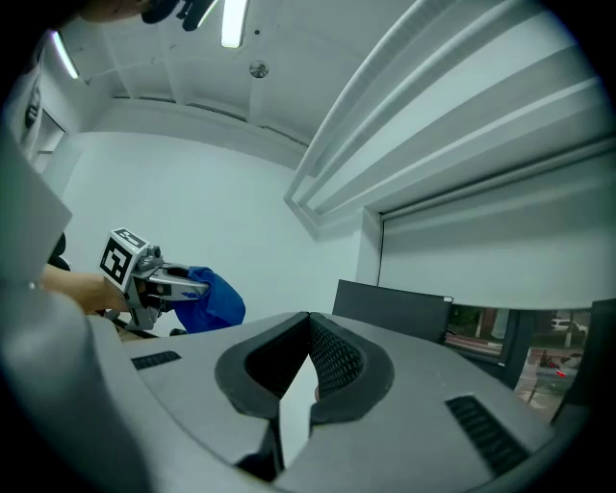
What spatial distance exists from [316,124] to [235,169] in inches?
52.23

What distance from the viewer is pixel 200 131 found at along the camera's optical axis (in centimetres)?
136.6

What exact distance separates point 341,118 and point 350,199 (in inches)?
30.10

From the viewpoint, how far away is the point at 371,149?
3.010ft

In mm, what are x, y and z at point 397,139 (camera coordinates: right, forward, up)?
(527, 676, 621)

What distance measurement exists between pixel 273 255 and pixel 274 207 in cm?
56.6

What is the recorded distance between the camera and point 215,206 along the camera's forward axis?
1.347 metres

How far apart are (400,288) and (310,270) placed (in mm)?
1047

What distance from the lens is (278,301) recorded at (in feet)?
4.834

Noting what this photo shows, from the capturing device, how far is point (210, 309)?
0.182 m

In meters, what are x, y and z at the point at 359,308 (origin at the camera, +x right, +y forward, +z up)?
(0.242, 0.647, -0.314)

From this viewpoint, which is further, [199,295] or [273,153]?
[273,153]

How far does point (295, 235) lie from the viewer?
1717 mm

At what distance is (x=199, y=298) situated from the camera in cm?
18.9

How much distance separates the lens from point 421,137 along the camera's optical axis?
0.564 m

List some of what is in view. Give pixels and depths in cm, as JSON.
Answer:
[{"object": "cloth", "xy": [214, 300], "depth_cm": 19.1}]

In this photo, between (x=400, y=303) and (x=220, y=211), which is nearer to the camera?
(x=400, y=303)

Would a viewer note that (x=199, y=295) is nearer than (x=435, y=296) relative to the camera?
Yes
